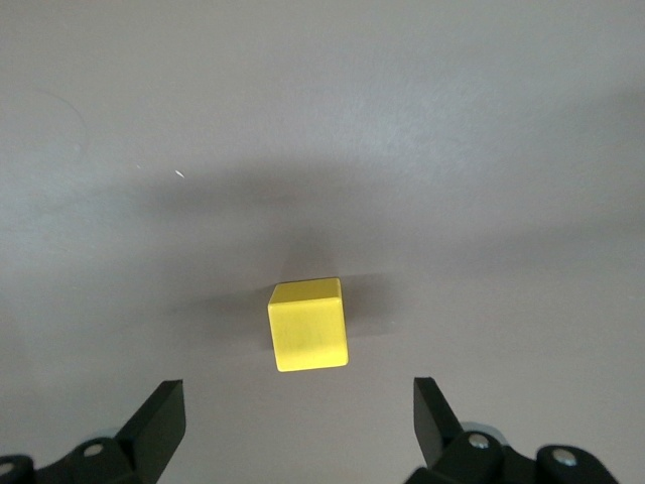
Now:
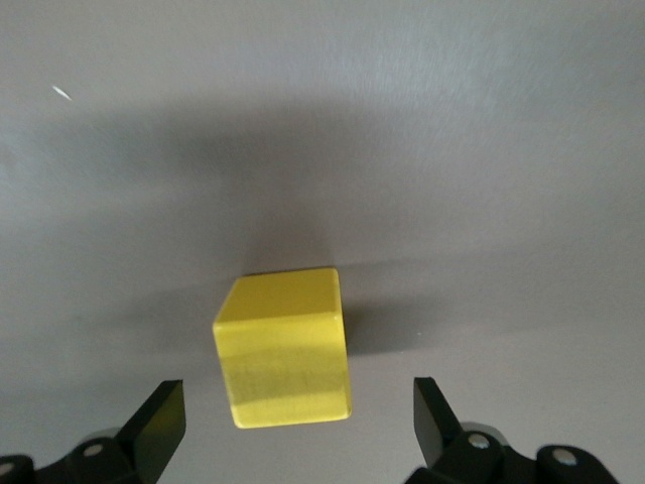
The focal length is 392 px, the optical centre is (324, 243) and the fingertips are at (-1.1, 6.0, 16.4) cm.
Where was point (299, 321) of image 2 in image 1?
[317, 302]
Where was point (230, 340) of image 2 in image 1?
[277, 313]
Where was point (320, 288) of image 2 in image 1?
[329, 287]
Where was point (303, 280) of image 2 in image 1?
[318, 284]
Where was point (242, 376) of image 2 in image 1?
[283, 336]
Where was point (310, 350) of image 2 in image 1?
[324, 320]
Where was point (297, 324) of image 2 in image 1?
[316, 304]
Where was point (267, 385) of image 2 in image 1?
[298, 342]
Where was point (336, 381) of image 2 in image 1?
[338, 340]
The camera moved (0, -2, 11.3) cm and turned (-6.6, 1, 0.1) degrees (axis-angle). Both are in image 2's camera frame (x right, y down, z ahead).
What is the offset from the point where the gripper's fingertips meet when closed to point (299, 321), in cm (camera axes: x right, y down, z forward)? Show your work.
In image 1: (317, 302)
Lens distortion: small
Without the rotation = (317, 302) rotated by (6.6, -1, -0.1) degrees = (310, 256)
Shift in y = 256 - 321 = -65 px
Pixels from centre = 256 - 243 = 13 px
Depth = (focal length * move down - pixels from centre * move ahead) / shift = (392 * (-2) - 13 * 11.3) / (-65) = (-784 - 146.9) / (-65) = -930.9 / (-65) = 14.3 cm
Right of the camera = (x - centre x) * depth / focal length = (299 - 324) * 14.3 / 392 = -0.9 cm
Down from the camera = (y - centre y) * depth / focal length = (321 - 243) * 14.3 / 392 = 2.8 cm
From the fingertips = (right, down, depth) - fingertips = (-0.9, 2.8, 14.3) - (-1.1, 6.0, 16.4) = (0.2, -3.2, -2.1) cm
If I closed now, would that point be between the fingertips? no
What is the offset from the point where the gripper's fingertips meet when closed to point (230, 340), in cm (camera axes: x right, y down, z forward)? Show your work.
In image 1: (277, 313)
Lens distortion: small
Without the rotation = (277, 313) rotated by (6.6, -1, -0.1) degrees = (271, 267)
Shift in y = 267 - 340 = -73 px
Pixels from centre = 267 - 243 = 24 px
Depth = (focal length * move down - pixels from centre * move ahead) / shift = (392 * (-2) - 24 * 11.3) / (-73) = (-784 - 271.2) / (-73) = -1055.2 / (-73) = 14.5 cm
Right of the camera = (x - centre x) * depth / focal length = (230 - 324) * 14.5 / 392 = -3.5 cm
Down from the camera = (y - centre y) * depth / focal length = (340 - 243) * 14.5 / 392 = 3.6 cm
From the fingertips = (right, down, depth) - fingertips = (-3.5, 3.6, 14.5) - (-1.1, 6.0, 16.4) = (-2.4, -2.4, -1.9) cm
If I closed now, would that point be between the fingertips? no
